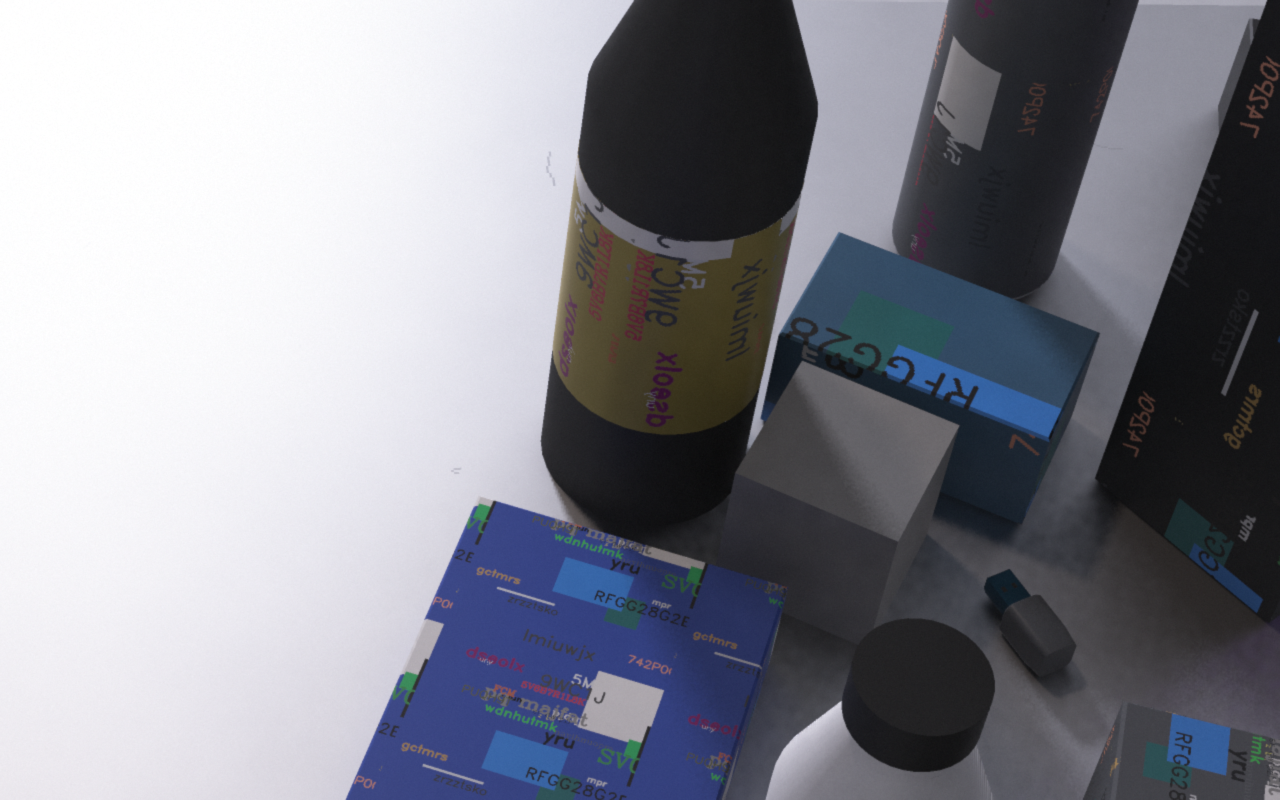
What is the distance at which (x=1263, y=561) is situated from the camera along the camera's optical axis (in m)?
0.785

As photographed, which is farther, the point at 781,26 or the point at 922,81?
the point at 922,81

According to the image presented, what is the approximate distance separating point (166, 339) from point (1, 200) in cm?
7.7

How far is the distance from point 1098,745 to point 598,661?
0.145 meters

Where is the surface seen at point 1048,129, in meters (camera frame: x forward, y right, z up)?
(0.811, 0.119, 0.079)

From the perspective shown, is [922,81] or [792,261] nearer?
[792,261]

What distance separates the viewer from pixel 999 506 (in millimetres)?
808

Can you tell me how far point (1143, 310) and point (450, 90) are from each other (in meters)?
0.235

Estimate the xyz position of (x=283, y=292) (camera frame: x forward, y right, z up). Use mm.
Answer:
(840, -108, 33)

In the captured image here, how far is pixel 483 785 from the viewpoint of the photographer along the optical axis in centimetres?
68.9

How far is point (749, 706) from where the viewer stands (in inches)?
28.14

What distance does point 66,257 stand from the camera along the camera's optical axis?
839 mm

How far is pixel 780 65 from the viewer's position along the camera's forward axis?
687 mm

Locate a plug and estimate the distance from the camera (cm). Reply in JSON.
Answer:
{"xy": [1030, 624], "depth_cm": 77.0}

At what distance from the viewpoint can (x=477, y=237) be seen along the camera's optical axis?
86.5cm

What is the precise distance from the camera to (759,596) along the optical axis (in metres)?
0.738

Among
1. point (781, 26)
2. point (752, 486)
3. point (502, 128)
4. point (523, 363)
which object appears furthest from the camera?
point (502, 128)

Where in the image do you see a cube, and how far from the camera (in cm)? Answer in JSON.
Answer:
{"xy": [836, 499], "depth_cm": 74.6}

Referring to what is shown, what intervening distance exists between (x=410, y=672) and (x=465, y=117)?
0.251 meters
